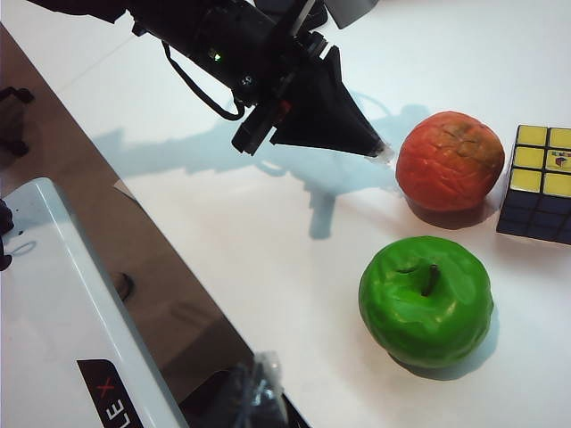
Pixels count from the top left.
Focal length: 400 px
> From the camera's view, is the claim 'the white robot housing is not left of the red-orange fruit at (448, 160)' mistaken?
Yes
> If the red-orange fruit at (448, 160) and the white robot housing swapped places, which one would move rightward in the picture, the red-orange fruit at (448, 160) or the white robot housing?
The white robot housing
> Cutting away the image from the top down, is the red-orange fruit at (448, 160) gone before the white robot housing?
Yes
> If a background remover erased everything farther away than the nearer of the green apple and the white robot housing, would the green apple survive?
Yes
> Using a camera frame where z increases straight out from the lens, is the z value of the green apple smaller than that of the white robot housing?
Yes
